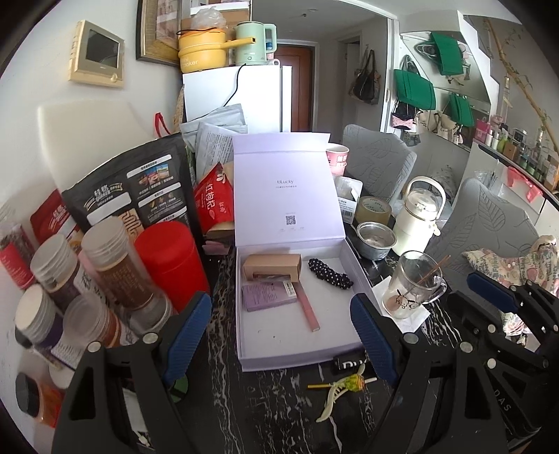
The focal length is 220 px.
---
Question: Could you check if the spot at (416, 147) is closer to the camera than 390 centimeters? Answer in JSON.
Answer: {"value": true}

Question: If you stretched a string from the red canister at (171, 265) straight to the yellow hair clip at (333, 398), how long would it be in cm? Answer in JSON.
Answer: {"value_cm": 28.9}

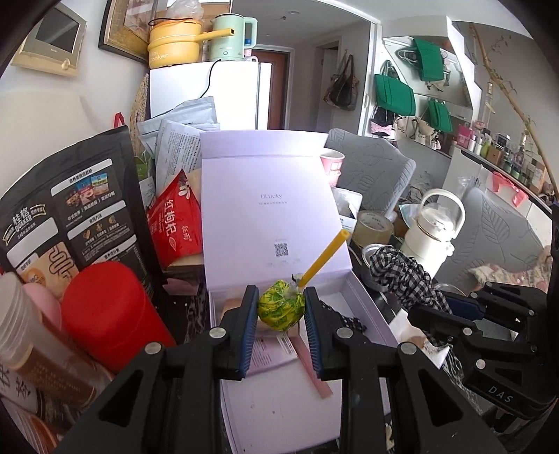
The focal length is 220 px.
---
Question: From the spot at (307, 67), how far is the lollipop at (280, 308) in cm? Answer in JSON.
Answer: {"value_cm": 345.1}

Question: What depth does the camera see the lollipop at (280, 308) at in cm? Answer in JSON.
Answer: {"value_cm": 10.4}

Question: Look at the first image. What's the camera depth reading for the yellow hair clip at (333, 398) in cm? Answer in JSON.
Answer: {"value_cm": 22.4}

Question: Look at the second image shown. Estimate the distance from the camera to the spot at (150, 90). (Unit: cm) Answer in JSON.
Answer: {"value_cm": 58.6}

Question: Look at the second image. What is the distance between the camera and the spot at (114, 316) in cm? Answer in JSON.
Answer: {"value_cm": 13.2}

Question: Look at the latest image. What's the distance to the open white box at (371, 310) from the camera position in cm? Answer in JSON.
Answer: {"value_cm": 27.6}

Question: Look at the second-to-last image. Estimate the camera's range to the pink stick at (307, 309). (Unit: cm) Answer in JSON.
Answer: {"value_cm": 34.9}

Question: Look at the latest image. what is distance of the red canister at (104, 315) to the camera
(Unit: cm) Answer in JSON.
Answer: {"value_cm": 12.8}

